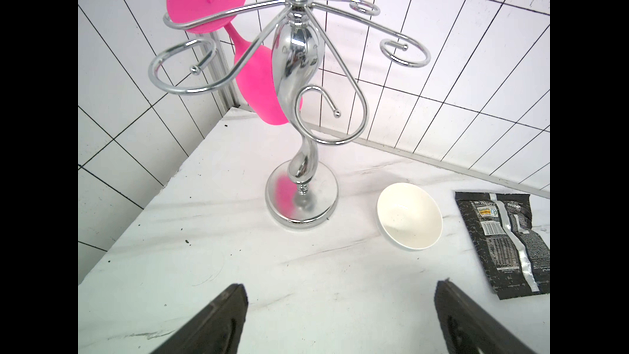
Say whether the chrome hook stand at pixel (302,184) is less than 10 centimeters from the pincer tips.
No.
